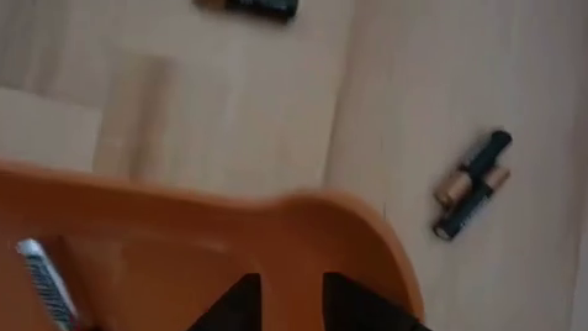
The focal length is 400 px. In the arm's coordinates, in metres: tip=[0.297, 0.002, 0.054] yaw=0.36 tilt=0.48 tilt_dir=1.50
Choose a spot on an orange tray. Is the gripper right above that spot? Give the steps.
Orange tray: at (260, 245)
Spot straight below the gripper: (247, 280)
Error right in the image ≈ 0.003 m
Error up in the image ≈ 0.014 m
Image right, in the arm's axes = (cos(yaw), sin(yaw)) = (cos(0.36), sin(0.36)) = (0.936, 0.352)
Image up, in the arm's axes = (-sin(yaw), cos(yaw)) = (-0.352, 0.936)
Move = error right * image right + error up * image up = 0.003 * (0.936, 0.352) + 0.014 * (-0.352, 0.936) = (-0.002, 0.014) m
Goal = tip + move = (0.297, 0.002) + (-0.002, 0.014) = (0.295, 0.016) m
Length of the move = sqrt((-0.002)^2 + 0.014^2) = 0.014 m
Lined up (within 0.02 m)? 0.014 < 0.02, so yes
